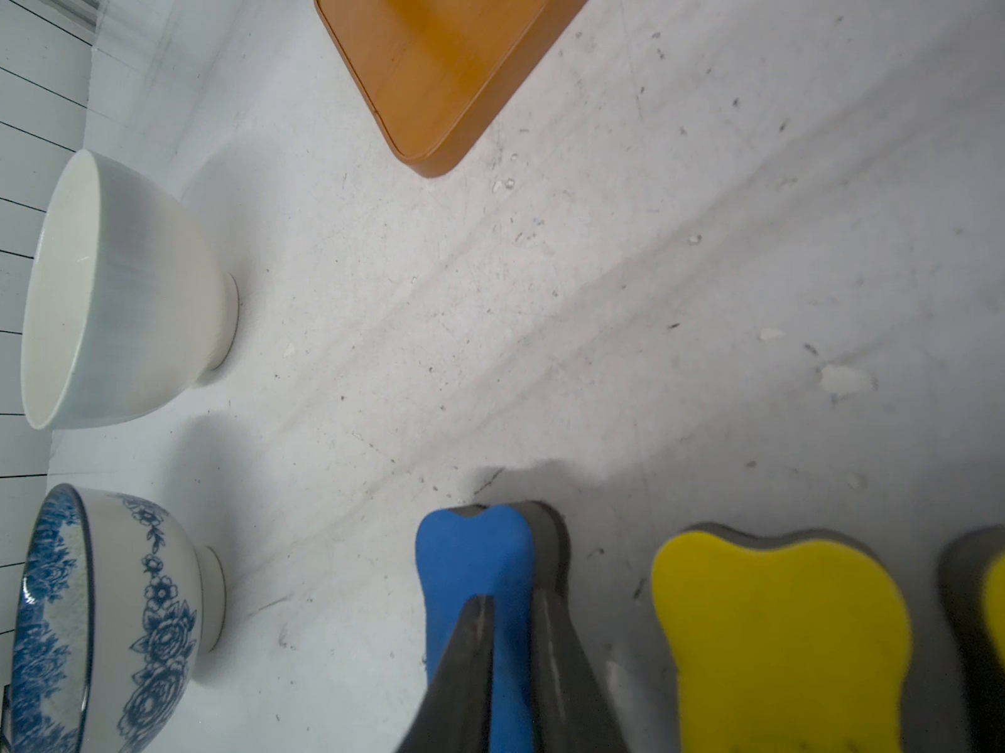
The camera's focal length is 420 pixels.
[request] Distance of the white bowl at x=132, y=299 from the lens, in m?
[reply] 0.169 metres, roughly.
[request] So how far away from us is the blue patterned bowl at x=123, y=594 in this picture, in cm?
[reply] It's 15.4 centimetres away.
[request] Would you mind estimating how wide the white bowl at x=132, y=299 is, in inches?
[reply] About 4.6 inches across.
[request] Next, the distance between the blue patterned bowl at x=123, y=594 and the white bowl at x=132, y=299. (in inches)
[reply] It comes to 4.1 inches.
